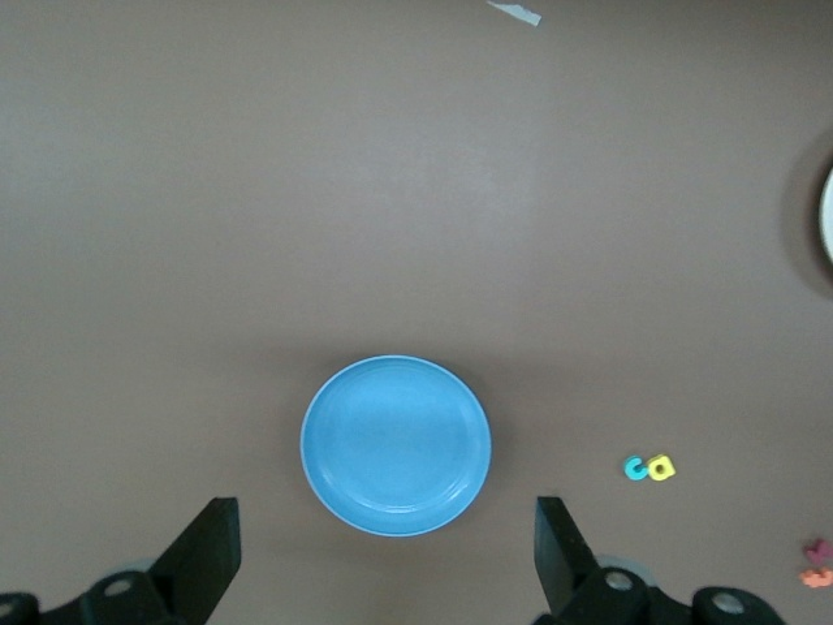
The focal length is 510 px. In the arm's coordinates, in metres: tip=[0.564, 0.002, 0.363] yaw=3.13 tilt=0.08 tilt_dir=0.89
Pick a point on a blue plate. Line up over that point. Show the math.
Blue plate: pixel (396, 444)
Where the gripper would land: (428, 323)
Error right in the image: about -0.037 m
Error up in the image: about -0.130 m
Image right, in the arm's axes = (cos(yaw), sin(yaw)) = (cos(3.13), sin(3.13)) = (-1.000, 0.012)
Image up, in the arm's axes = (-sin(yaw), cos(yaw)) = (-0.012, -1.000)
Move = error right * image right + error up * image up = -0.037 * (-1.000, 0.012) + (-0.130) * (-0.012, -1.000) = (0.039, 0.130) m
New position = tip + move = (0.564, 0.002) + (0.039, 0.130) = (0.603, 0.132) m
Distance to move = sqrt(0.039^2 + 0.130^2) = 0.136 m
Already lined up (within 0.02 m)? 0.136 >= 0.02, so no
